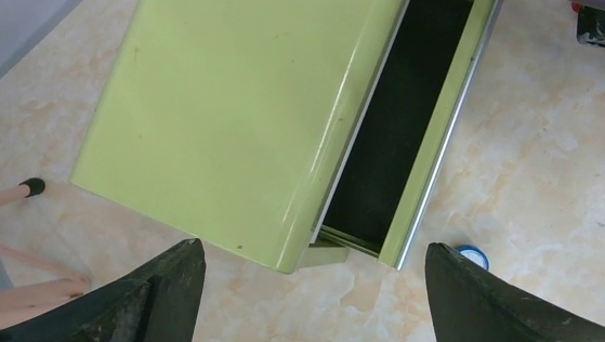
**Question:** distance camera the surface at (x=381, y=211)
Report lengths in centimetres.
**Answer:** About 40.7 centimetres

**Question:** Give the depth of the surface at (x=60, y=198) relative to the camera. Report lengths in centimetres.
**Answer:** About 52.7 centimetres

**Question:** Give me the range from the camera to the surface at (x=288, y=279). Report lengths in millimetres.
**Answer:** About 437 millimetres

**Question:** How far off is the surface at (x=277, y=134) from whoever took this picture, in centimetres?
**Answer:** About 26.4 centimetres

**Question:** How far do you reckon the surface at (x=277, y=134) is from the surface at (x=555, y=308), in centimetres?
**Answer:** About 19.1 centimetres

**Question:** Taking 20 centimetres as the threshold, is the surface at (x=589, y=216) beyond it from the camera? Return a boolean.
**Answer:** True

